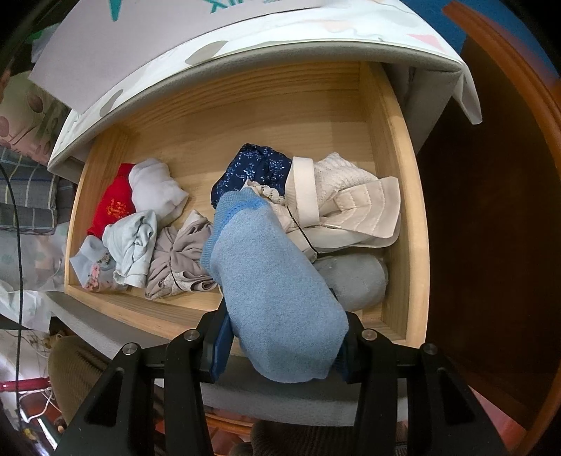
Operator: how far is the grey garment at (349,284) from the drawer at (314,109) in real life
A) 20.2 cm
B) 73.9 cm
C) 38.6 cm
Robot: A) 20.2 cm
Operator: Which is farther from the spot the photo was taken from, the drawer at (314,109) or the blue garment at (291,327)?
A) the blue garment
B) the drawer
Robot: B) the drawer
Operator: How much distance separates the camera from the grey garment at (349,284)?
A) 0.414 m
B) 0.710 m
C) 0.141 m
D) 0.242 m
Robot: C) 0.141 m
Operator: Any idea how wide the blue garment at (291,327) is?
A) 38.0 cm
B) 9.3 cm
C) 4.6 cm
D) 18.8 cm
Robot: C) 4.6 cm
